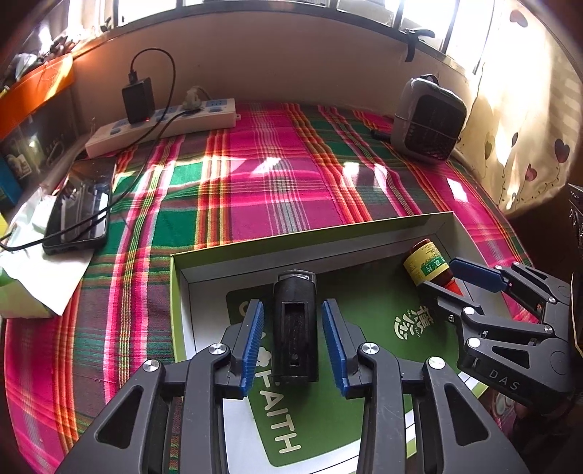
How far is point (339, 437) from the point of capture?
0.315 ft

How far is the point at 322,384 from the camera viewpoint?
0.383ft

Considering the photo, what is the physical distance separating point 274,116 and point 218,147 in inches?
5.38

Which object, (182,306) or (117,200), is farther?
(117,200)

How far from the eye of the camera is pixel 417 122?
25.4 centimetres

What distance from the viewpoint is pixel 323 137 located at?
0.297m

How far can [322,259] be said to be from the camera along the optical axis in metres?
0.165

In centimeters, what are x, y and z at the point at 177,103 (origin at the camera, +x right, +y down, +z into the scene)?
(-21.9, -28.1, 33.0)

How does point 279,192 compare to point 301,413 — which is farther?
point 279,192

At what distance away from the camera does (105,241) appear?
0.152 metres

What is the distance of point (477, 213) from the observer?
0.843 ft

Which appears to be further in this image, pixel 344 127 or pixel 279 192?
pixel 344 127

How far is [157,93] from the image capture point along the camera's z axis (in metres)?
0.300

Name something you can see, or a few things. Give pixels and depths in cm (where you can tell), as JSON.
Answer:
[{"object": "phone screen", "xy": [81, 204]}, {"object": "curtain", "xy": [521, 120]}, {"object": "plaid cloth", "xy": [277, 172], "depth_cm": 22.8}, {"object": "windows", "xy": [255, 3]}]

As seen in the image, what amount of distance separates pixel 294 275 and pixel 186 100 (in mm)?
321

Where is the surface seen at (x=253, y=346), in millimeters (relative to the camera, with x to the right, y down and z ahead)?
(-16, 41, 87)

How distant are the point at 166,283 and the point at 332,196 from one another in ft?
0.555

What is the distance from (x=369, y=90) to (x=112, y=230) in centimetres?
50.7
